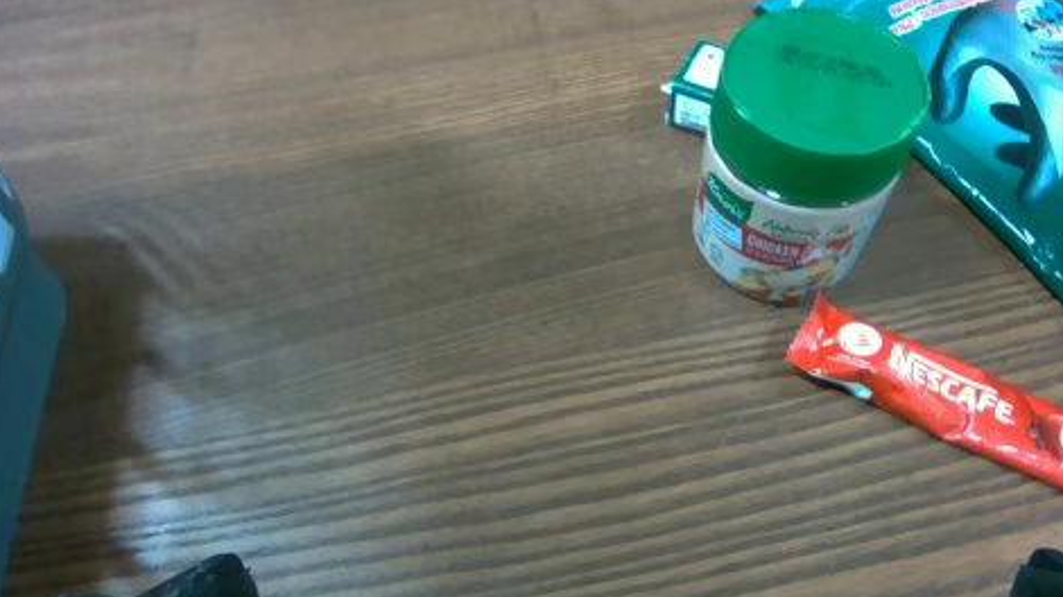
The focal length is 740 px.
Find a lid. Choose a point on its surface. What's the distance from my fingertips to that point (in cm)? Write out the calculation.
Where the fingertips would meet: at (634, 594), depth ~ 9.5 cm
Lid: at (822, 98), depth ~ 22.3 cm
Forward = object depth - fingertip depth = 22.3 - 9.5 = 12.8 cm
Right of the fingertips ~ 5.6 cm
Down from the fingertips ~ -10.6 cm
Distance = sqrt(forward**2 + right**2 + down**2) = sqrt(12.8**2 + 5.6**2 + (-10.6)**2) = 17.5 cm
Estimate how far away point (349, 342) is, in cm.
27.0
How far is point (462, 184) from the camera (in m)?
0.308
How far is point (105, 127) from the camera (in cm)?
31.8
